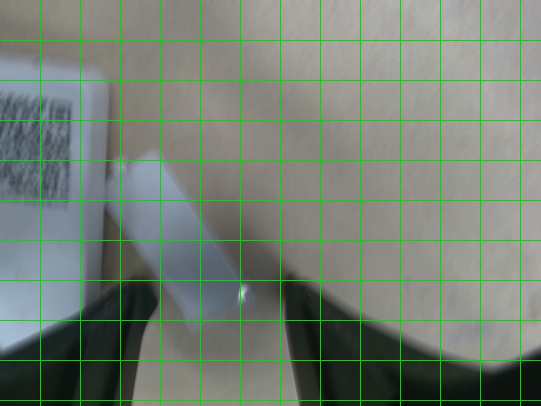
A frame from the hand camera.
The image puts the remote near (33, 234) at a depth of 115 mm.
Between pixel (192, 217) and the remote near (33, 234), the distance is 48 mm.
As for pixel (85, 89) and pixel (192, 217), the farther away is pixel (192, 217).
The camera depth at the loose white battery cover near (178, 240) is 143 mm.
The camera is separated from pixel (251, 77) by 125 mm.
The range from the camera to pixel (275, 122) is 131 mm.
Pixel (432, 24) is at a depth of 125 mm.
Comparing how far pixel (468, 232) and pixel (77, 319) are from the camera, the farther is pixel (468, 232).
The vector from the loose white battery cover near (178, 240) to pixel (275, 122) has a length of 50 mm.
